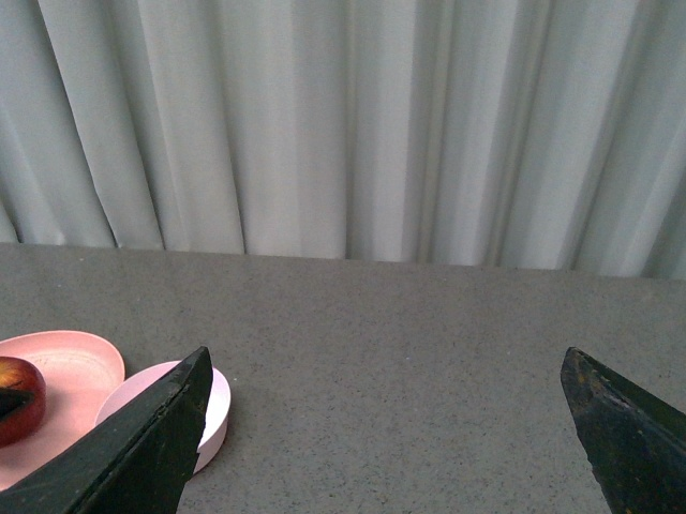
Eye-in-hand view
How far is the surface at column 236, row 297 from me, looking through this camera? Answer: 24.8 inches
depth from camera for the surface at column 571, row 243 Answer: 27.5 inches
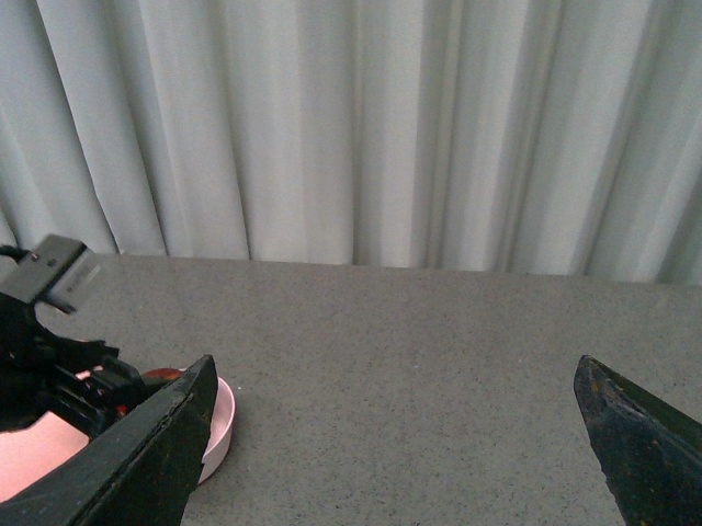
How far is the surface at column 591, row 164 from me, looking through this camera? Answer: 24.3 inches
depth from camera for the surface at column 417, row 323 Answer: 23.2 inches
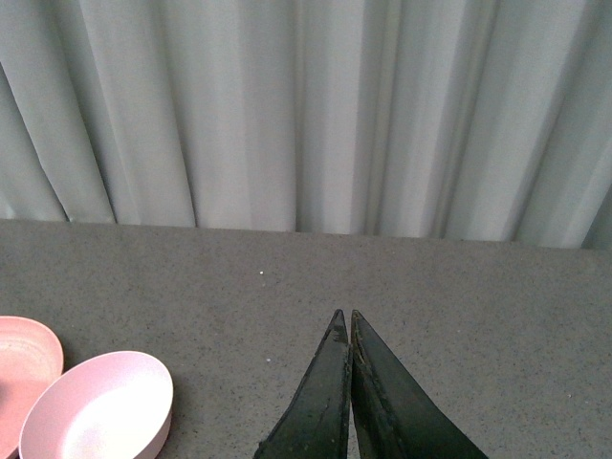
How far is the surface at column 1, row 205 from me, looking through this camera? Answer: 26.5 inches
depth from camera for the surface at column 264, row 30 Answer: 19.1 inches
